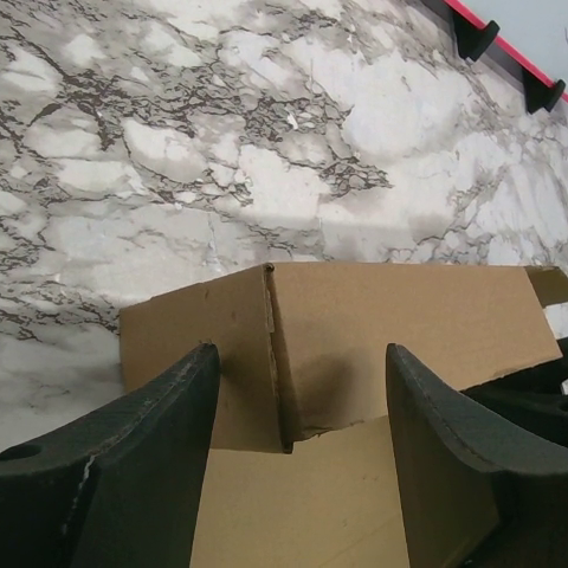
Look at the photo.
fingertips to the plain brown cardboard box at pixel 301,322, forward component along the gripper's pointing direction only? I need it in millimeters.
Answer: about 6 millimeters
